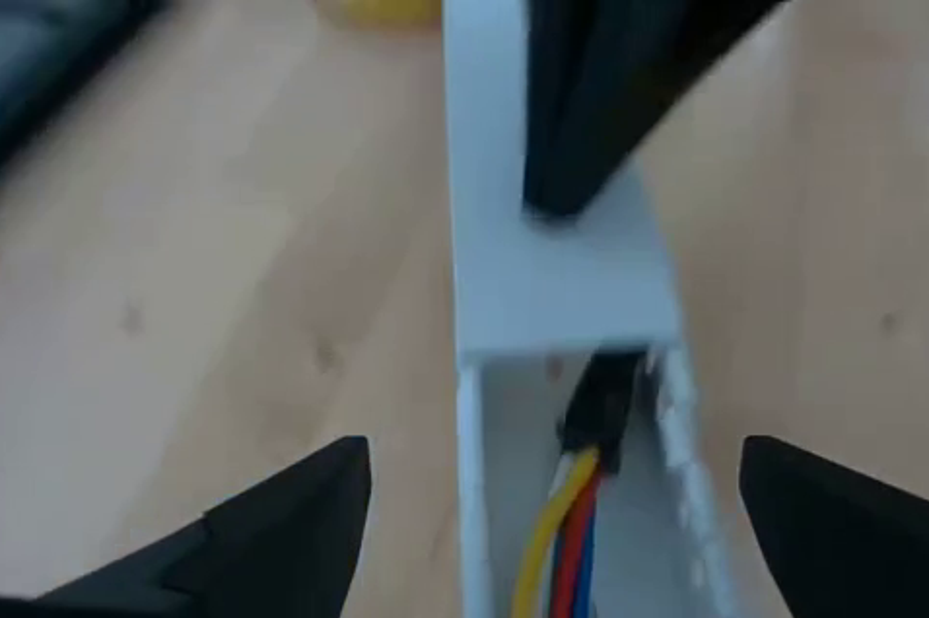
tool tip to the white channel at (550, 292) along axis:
2 inches
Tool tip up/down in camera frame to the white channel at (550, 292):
up
